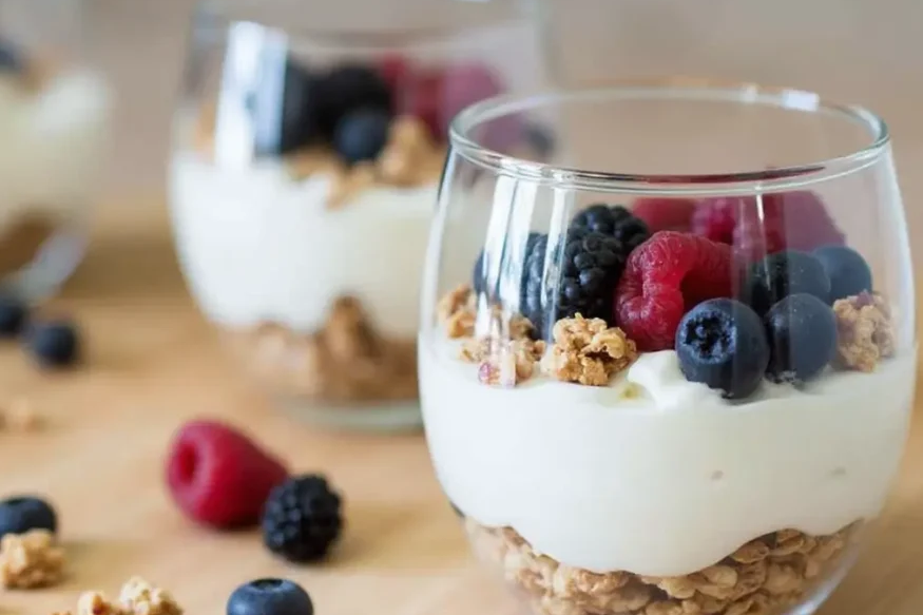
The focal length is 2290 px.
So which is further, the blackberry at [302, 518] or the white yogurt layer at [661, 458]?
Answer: The blackberry.
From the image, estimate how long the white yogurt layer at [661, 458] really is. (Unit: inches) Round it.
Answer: 3 inches.
